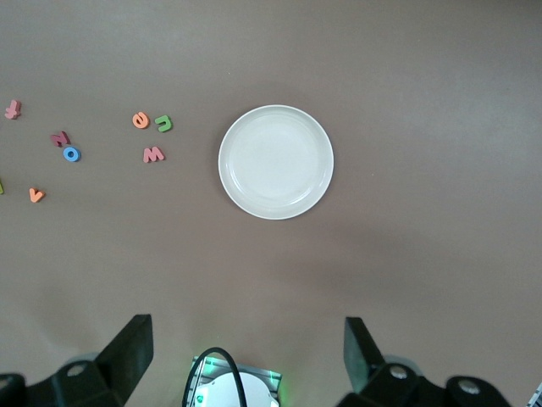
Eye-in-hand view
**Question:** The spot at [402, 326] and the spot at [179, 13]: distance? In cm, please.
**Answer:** 71.4

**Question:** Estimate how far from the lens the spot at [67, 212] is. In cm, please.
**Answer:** 60.9

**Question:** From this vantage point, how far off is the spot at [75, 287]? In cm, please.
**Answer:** 65.1

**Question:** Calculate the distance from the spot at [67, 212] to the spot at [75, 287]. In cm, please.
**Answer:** 15.6

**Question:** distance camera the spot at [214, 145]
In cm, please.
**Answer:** 57.9

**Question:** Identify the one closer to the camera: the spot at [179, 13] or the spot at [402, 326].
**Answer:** spot at [179, 13]

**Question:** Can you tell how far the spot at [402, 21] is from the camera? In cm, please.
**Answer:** 52.9

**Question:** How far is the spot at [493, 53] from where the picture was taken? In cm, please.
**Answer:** 54.5

